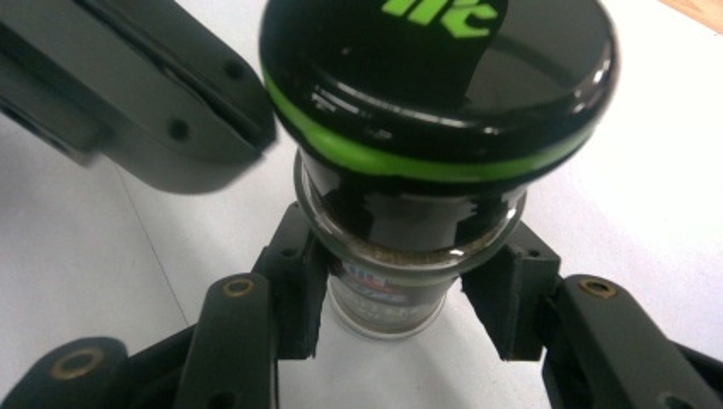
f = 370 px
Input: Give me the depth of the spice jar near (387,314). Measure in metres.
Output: It's about 0.086 metres away.
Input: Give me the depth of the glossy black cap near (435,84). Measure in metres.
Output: It's about 0.032 metres away.
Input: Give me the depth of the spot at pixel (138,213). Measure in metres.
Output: It's about 0.150 metres away.
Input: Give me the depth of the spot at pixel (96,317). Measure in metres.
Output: It's about 0.130 metres away.
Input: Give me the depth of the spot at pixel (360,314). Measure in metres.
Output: It's about 0.096 metres away.
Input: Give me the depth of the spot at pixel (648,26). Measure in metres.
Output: It's about 0.206 metres away.
